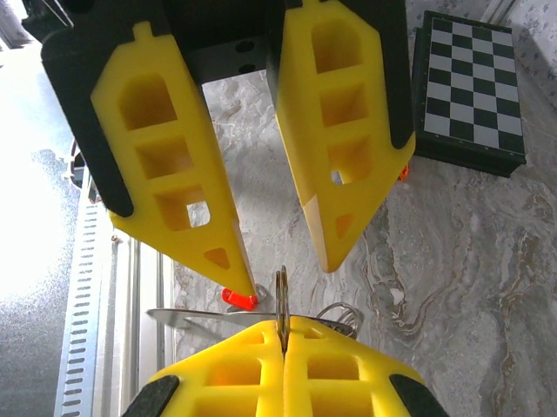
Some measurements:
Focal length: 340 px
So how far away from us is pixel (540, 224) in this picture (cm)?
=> 52 centimetres
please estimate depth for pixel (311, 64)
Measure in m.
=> 0.07 metres
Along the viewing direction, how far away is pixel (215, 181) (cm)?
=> 8 centimetres
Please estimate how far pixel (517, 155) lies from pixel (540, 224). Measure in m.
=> 0.11 metres
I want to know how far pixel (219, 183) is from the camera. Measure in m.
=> 0.08 metres
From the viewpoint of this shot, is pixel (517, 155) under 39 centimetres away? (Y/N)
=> N
